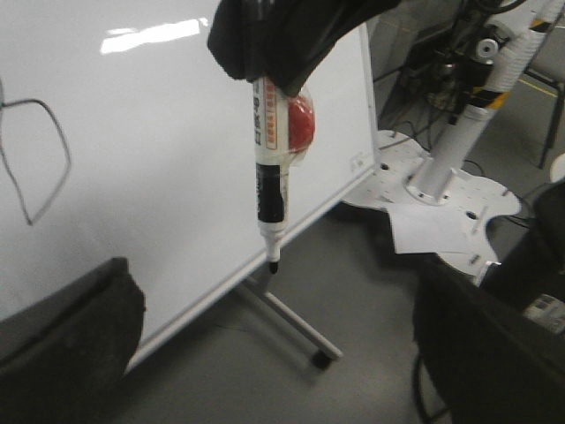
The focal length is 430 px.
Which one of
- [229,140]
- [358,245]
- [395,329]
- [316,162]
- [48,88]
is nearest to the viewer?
[48,88]

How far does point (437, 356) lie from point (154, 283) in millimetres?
406

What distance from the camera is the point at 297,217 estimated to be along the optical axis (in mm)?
642

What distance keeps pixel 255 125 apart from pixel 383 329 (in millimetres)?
1450

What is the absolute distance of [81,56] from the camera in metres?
0.388

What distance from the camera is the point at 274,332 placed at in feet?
4.487

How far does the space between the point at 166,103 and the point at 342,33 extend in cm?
31.1

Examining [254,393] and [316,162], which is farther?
[254,393]

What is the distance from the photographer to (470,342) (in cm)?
8.8

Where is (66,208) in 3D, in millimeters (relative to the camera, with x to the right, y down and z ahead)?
(-191, 15, 385)

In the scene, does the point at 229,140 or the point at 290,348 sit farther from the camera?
the point at 290,348

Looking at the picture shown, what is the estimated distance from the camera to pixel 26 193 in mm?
361

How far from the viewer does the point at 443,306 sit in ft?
0.324

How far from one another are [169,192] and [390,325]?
4.094ft

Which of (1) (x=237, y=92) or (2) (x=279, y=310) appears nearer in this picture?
(1) (x=237, y=92)

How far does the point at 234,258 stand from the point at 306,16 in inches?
16.29

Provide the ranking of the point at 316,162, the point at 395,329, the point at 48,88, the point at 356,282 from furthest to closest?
the point at 356,282
the point at 395,329
the point at 316,162
the point at 48,88

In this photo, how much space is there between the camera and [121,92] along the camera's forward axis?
1.365 feet

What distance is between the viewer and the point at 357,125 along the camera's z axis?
73.5 centimetres

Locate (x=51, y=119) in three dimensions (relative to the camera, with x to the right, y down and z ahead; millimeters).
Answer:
(-197, -62, 371)

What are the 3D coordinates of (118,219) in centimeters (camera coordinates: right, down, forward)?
(-16.0, 2.6, 42.2)

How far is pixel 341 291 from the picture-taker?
1569mm

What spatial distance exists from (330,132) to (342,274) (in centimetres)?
105.1
